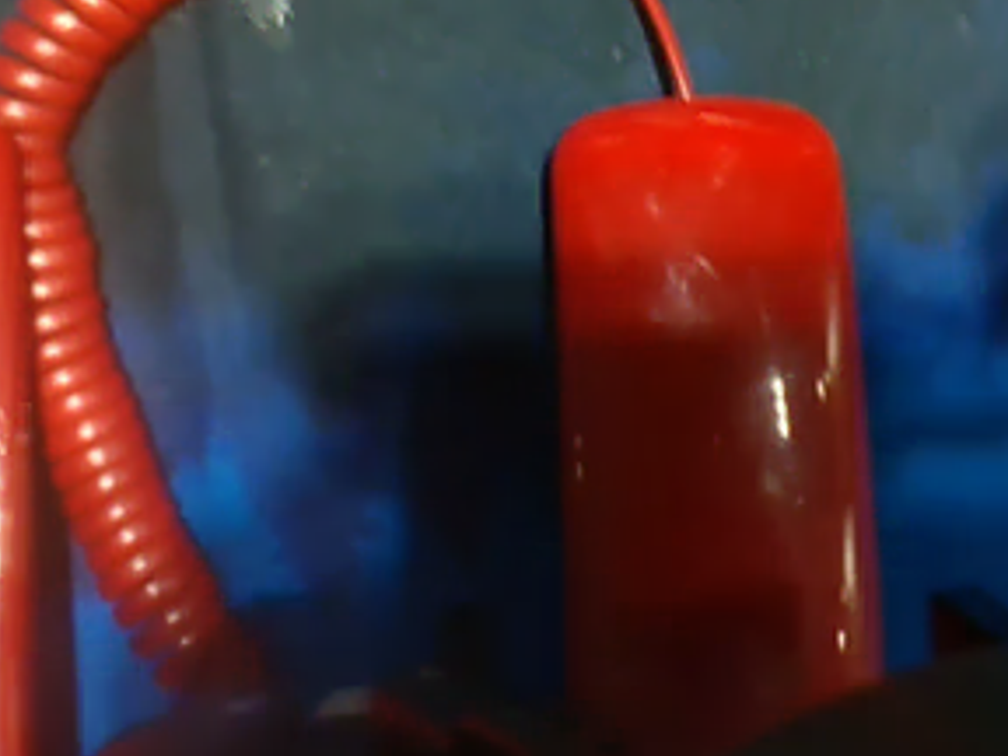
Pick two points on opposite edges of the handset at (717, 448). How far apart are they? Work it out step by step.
Physical span ≈ 4.6 cm
Edge pixels: (566, 455), (867, 443)
Span in the image = √((867 − 566)² + (455 − 443)²) = 301 px
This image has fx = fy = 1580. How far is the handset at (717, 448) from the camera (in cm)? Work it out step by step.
Depth = focal length × physical span ÷ span in the image = 1580 × 4.6 ÷ 301 = 24.1 cm
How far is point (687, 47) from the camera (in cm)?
26.3
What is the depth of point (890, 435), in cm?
27.2
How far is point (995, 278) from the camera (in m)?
0.271
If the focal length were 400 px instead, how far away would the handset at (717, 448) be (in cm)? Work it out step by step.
Depth = focal length × physical span ÷ span in the image = 400 × 4.6 ÷ 301 = 6.1 cm
